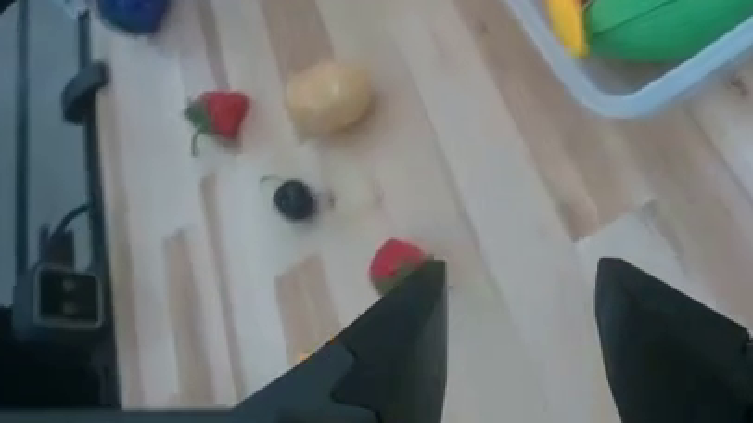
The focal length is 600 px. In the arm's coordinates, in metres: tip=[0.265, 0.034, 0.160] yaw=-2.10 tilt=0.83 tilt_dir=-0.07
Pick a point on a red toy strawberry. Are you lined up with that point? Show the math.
Red toy strawberry: at (217, 110)
Where the gripper would land if it went straight down: (673, 353)
Gap right in the image ≈ -0.275 m
Gap up in the image ≈ 0.167 m
Image right, in the arm's axes = (cos(yaw), sin(yaw)) = (cos(-2.10), sin(-2.10)) = (-0.505, -0.863)
Image up, in the arm's axes = (-sin(yaw), cos(yaw)) = (0.863, -0.505)
Move = gap right * image right + gap up * image up = -0.275 * (-0.505, -0.863) + 0.167 * (0.863, -0.505) = (0.283, 0.153) m
Goal = tip + move = (0.265, 0.034) + (0.283, 0.153) = (0.548, 0.187) m
Length of the move = sqrt(0.283^2 + 0.153^2) = 0.322 m
Lined up (within 0.02 m)? 0.322 >= 0.02, so no
